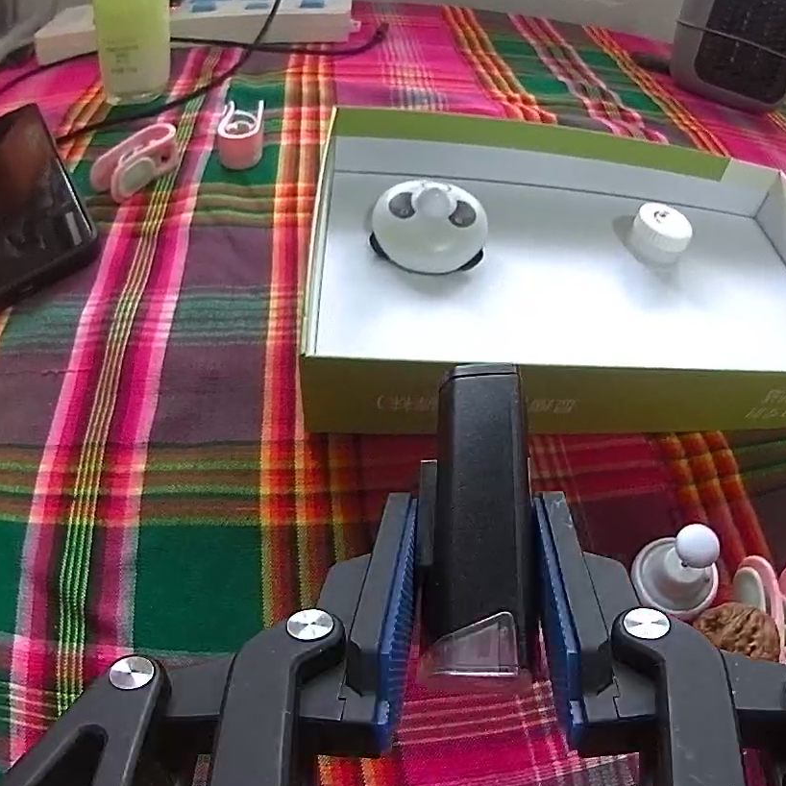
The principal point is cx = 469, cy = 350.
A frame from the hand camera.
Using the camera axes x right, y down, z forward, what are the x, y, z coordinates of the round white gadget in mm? [-17, -51, 223]
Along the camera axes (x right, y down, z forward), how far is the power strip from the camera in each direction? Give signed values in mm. [-163, -245, 348]
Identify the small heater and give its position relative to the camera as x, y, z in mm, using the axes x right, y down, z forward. [220, -269, 393]
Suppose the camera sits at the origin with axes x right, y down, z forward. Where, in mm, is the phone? [-216, -70, 203]
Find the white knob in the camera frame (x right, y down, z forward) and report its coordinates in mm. [57, 56, 149]
